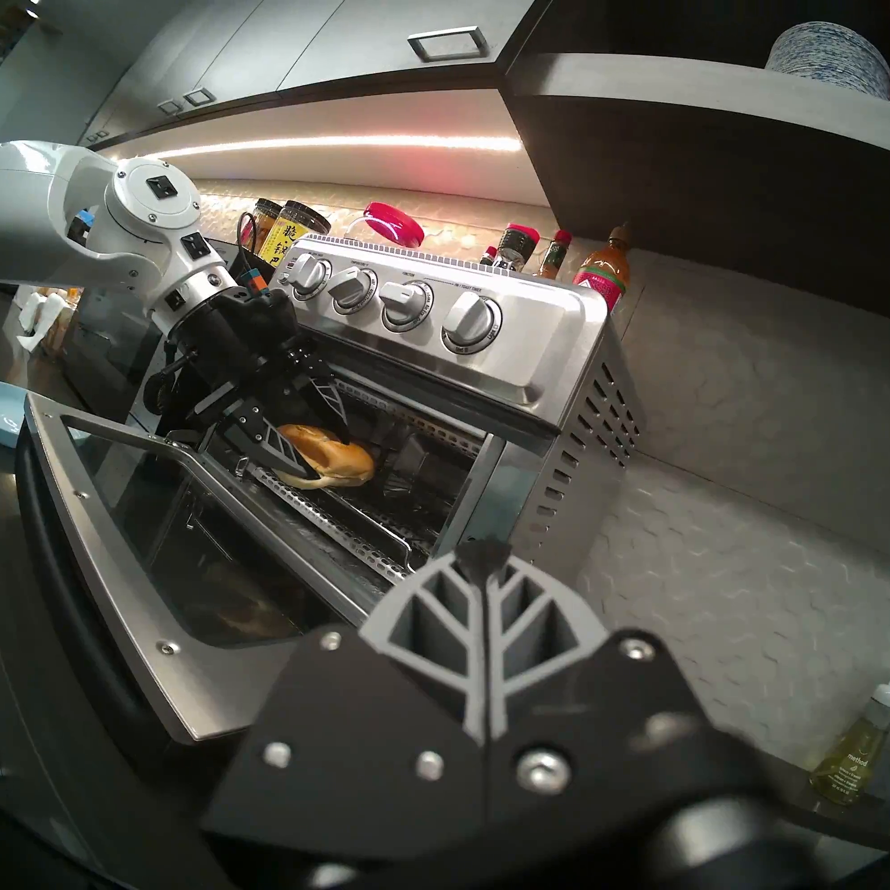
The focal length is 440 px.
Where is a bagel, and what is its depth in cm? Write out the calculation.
Location: (329, 458)
Opposite edges: (326, 431), (326, 487)
Size in pixels = 487 - 431 = 56 px
Real size: about 5.2 cm
Distance from the camera = focal length * real size / size in pixels = 440 * 5.2 / 56 = 40.9 cm
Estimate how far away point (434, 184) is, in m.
0.873
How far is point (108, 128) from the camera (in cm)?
123.3
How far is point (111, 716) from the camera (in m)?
0.161
